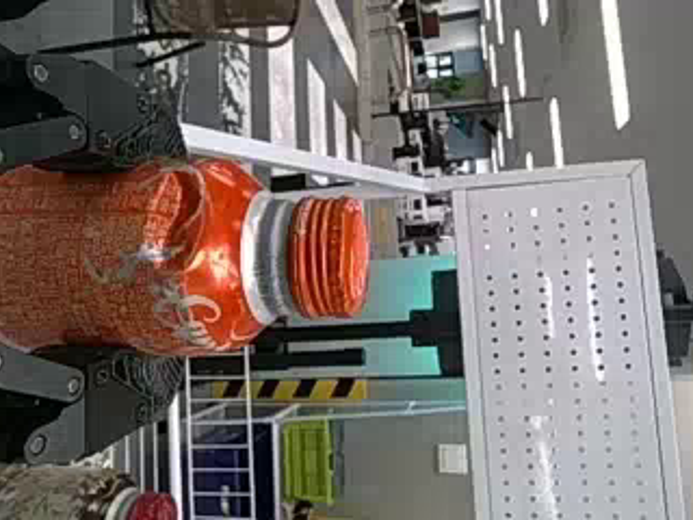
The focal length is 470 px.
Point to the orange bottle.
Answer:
(111, 261)

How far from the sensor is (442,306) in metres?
1.464

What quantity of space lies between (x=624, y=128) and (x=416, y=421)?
10.274 feet

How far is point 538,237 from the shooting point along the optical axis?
1.561ft

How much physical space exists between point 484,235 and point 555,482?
25.7 centimetres

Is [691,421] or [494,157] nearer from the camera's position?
[691,421]

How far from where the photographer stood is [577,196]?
0.470 metres

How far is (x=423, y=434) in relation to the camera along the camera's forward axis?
6.763 ft

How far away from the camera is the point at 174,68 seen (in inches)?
88.24

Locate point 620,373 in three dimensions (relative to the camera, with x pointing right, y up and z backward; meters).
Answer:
(0.269, -0.112, -0.453)

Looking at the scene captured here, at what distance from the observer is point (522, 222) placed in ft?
1.575

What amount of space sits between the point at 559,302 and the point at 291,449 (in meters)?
1.629

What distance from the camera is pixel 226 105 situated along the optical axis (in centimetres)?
271.0

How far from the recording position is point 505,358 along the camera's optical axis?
0.476 meters

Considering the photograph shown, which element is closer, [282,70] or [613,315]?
[613,315]

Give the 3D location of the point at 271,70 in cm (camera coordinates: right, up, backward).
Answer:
(-55.2, 140.6, -347.2)

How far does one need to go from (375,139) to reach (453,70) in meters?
3.179
